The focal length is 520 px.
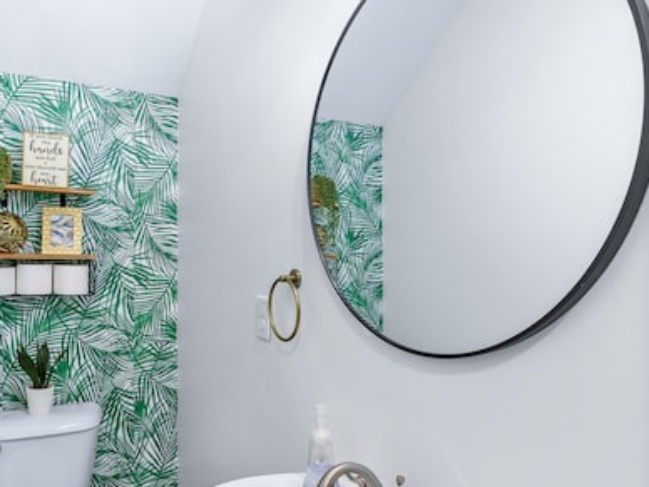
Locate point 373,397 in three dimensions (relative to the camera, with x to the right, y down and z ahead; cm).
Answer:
(9, 31, 105)

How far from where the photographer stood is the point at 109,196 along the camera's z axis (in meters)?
1.99

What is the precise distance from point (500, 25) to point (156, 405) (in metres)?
1.86

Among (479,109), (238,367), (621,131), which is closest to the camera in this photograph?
(621,131)

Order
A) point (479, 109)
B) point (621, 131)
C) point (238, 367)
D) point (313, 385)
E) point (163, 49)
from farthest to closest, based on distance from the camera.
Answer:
point (163, 49)
point (238, 367)
point (313, 385)
point (479, 109)
point (621, 131)

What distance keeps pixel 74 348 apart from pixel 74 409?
0.79 ft

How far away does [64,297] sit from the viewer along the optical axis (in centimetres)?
190

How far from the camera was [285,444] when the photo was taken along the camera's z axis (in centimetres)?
136

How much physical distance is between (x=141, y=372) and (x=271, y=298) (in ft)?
3.14

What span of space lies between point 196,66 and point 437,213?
4.58 feet

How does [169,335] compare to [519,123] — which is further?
[169,335]

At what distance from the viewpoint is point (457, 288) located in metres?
0.88

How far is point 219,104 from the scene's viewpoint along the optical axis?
1772mm

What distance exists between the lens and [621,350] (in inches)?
26.2

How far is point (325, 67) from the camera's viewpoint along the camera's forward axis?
123 centimetres

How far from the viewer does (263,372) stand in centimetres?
147

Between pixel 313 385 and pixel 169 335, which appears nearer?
pixel 313 385

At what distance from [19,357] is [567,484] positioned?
173cm

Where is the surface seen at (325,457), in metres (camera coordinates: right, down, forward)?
(0.00, 0.46, 1.10)

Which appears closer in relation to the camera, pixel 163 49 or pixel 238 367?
pixel 238 367

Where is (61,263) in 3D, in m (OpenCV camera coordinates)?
(-1.00, 0.08, 1.87)

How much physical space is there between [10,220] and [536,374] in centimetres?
172

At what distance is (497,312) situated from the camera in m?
0.81
